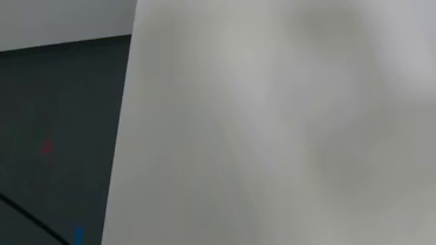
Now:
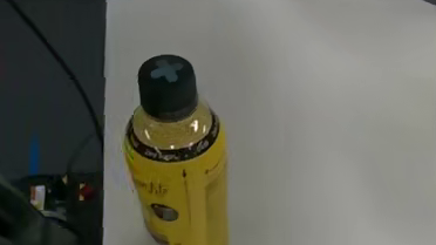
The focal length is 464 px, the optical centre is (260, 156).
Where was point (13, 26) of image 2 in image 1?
[70, 95]
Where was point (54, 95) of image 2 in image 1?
[103, 170]
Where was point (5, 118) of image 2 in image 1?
[56, 195]
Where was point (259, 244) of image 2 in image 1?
out of view
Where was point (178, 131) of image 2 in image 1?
out of view
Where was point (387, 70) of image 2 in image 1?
out of view
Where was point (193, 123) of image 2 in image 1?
out of view
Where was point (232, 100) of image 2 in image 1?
out of view
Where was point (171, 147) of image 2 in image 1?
out of view
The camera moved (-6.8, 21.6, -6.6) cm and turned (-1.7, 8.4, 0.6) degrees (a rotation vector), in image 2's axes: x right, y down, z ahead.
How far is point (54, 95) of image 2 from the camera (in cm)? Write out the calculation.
In image 1: (103, 170)
Lens distortion: small
Corrected for the turn = (103, 170) rotated by (1.7, -8.4, -0.6) degrees = (23, 159)
Disparity in y = 159 - 95 = 64 px
Pixels from centre = 159 - 156 = 3 px
Depth = (focal length * move down - pixels from centre * move ahead) / disparity = (464 * 21.6 - 3 * (-6.6)) / 64 = (10022.4 - (-19.8)) / 64 = 10042.2 / 64 = 156.9 cm
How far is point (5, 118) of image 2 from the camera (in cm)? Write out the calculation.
In image 1: (56, 195)
Lens distortion: small
Corrected for the turn = (56, 195) rotated by (1.7, -8.4, -0.6) degrees = (-30, 186)
Disparity in y = 186 - 118 = 68 px
Pixels from centre = 186 - 156 = 30 px
Depth = (focal length * move down - pixels from centre * move ahead) / disparity = (464 * 21.6 - 30 * (-6.6)) / 68 = (10022.4 - (-198)) / 68 = 10220.4 / 68 = 150.3 cm
